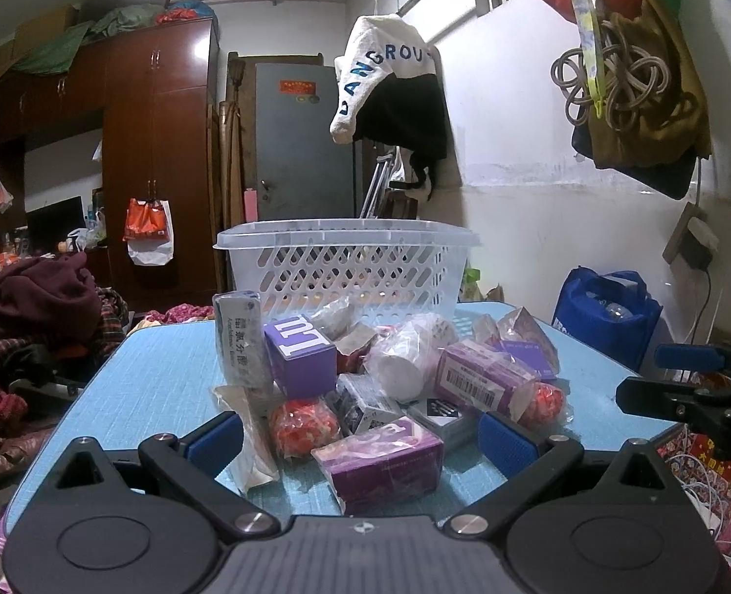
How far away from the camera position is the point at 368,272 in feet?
1.237

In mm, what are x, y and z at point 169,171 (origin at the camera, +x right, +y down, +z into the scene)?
(-1293, -868, 2078)

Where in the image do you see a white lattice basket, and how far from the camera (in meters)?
[346, 264], 0.369 meters

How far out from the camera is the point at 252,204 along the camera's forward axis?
2.645 metres

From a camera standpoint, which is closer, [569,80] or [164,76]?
[569,80]

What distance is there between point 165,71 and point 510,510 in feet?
9.168

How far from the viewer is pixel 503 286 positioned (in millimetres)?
1181

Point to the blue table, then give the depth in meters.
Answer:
[140, 400], 0.277 meters

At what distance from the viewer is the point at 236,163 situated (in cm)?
254.4

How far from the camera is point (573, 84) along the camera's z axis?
0.532 metres

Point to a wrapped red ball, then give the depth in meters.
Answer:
[304,425], 0.215 meters

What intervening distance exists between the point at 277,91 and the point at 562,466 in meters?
2.963

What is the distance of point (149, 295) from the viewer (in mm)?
2216

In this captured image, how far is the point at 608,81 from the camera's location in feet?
1.373

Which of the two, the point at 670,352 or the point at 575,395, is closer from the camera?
the point at 670,352

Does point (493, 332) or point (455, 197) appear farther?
point (455, 197)

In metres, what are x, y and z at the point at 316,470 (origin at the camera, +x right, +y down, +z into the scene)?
(-0.031, 0.110, 0.212)

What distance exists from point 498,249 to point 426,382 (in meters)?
1.067

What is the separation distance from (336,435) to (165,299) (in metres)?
2.454

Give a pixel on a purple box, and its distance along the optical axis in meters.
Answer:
(382, 466), 0.170 meters

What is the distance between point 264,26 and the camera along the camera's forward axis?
2.413m
